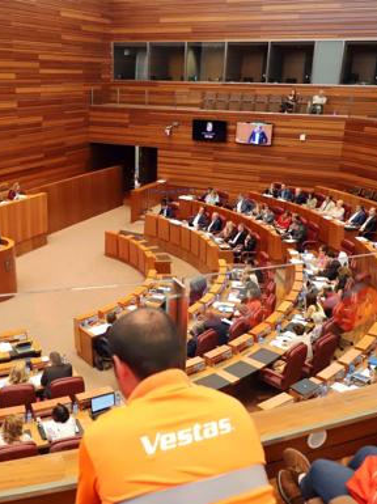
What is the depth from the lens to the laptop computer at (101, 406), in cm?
541.0
